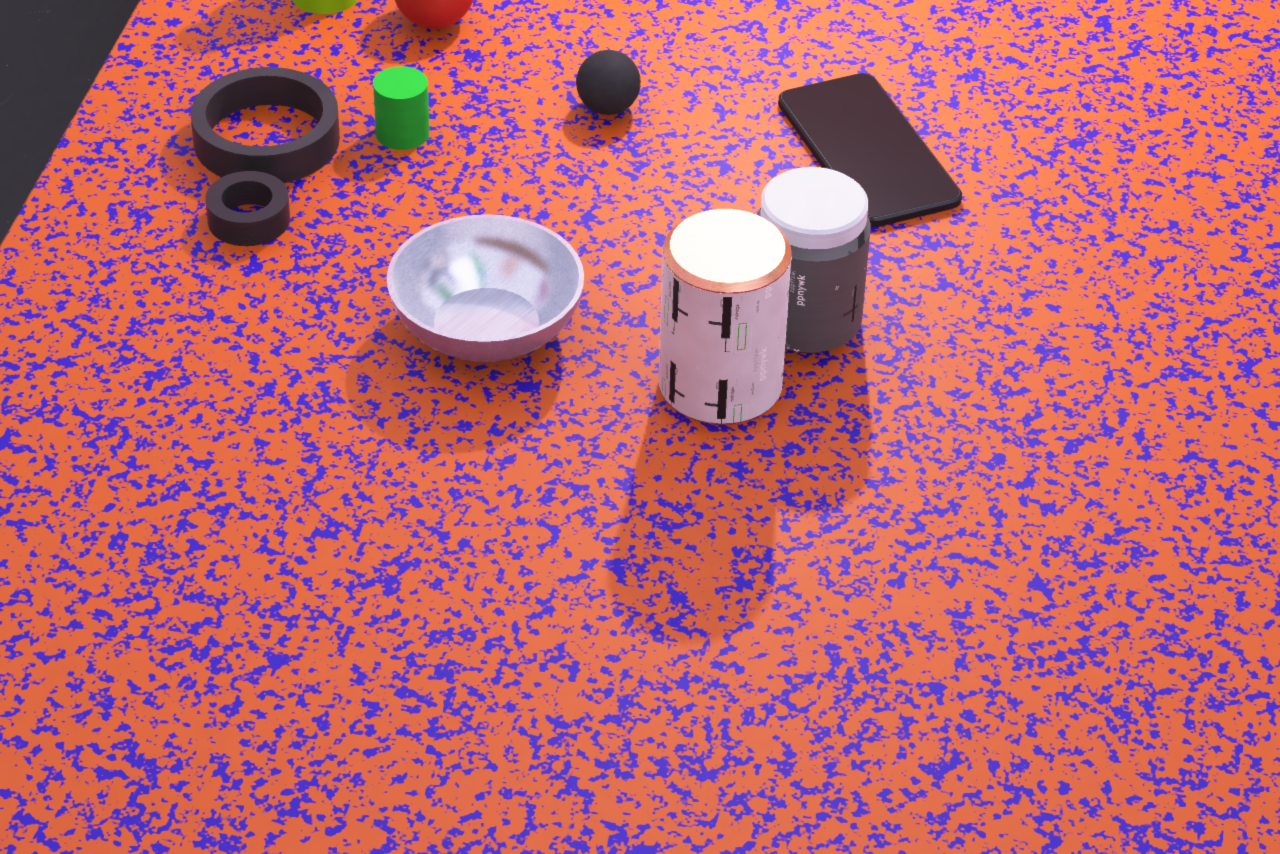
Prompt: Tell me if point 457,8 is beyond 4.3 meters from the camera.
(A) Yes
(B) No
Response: B

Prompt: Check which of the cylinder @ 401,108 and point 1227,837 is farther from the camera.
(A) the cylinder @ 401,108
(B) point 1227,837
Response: A

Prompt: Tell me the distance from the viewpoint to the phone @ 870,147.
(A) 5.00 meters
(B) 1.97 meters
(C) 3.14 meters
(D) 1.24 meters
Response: B

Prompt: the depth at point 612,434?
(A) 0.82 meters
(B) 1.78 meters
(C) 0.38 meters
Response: B

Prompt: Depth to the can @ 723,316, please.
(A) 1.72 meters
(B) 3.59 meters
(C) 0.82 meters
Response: A

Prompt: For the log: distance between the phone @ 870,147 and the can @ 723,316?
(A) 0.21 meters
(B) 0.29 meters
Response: B

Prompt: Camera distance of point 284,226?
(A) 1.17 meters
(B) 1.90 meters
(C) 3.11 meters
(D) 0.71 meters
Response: B

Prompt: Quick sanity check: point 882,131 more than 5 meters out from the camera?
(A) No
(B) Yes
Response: A

